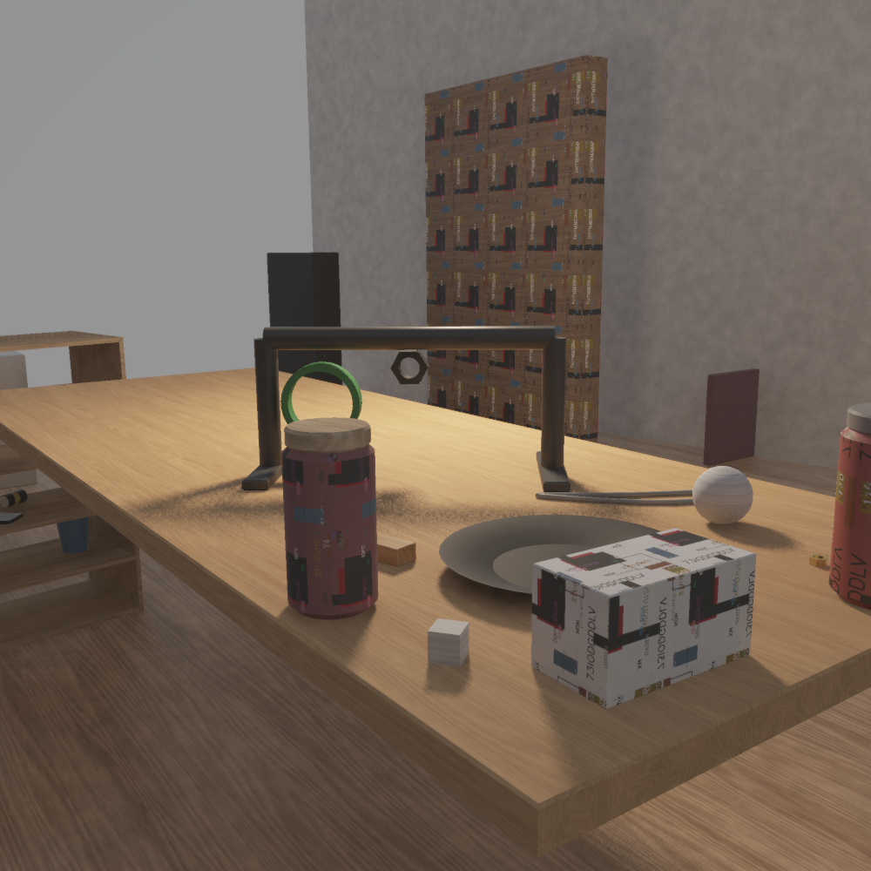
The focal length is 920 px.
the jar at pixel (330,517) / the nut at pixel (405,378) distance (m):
0.5
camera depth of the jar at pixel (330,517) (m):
0.7
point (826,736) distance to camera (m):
1.8
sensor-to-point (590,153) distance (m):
2.7
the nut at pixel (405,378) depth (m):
1.1
